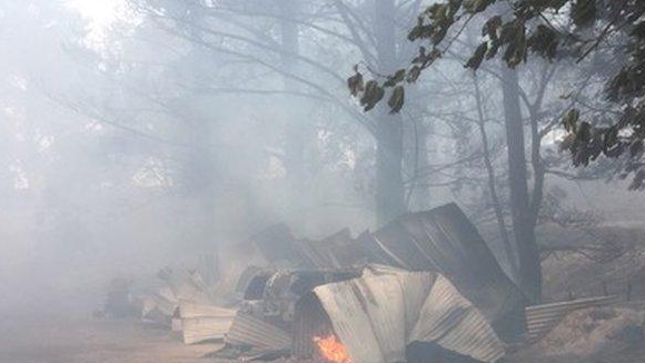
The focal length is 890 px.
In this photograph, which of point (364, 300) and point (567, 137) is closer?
point (567, 137)

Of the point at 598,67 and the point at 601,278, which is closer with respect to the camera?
the point at 598,67

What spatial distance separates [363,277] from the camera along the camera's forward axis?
14.8 m

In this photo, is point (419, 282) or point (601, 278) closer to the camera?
point (419, 282)

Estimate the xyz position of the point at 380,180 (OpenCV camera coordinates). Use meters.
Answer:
(1.55, -0.01, 23.46)

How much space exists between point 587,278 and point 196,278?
33.4ft

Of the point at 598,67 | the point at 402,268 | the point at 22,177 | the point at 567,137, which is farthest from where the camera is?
the point at 22,177

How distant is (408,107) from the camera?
25252 mm

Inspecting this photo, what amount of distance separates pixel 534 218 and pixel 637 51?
45.0 feet

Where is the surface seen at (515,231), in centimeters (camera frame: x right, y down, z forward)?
(394, 101, 1788)

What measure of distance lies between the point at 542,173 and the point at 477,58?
1345cm

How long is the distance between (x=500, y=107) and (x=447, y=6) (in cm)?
3105

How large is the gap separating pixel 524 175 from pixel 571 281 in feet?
12.0

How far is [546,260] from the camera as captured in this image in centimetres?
2210

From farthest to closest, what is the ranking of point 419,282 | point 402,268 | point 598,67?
point 402,268
point 419,282
point 598,67

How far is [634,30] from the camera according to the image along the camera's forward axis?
4076 mm

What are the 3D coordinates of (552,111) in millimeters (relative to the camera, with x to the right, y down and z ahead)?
(5014, -1523, 19097)

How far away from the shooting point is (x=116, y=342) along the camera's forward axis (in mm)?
19073

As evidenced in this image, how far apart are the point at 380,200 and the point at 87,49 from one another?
53.4 feet

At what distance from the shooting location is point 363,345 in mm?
13950

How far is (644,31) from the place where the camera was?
4.09 meters

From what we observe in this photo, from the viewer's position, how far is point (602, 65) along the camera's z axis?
12.4 metres

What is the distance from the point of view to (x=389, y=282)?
48.1 feet
